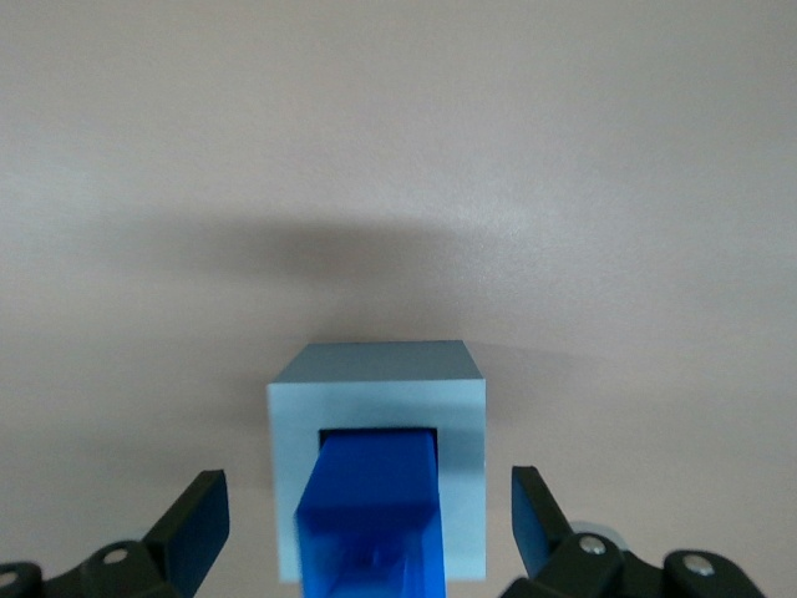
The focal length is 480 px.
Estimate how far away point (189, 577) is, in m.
0.115
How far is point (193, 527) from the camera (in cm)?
11.8
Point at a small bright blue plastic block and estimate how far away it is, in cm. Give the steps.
Pixel: (369, 528)
Opposite edges: (296, 520), (439, 513)
Size in the image = √((439 − 296)² + (520 − 513)²) = 143 px
Physical size ≈ 4.4 cm
Distance from the camera = focal length × physical size / size in the image = 480 × 4.4 / 143 = 14.8 cm
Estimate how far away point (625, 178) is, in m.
0.271
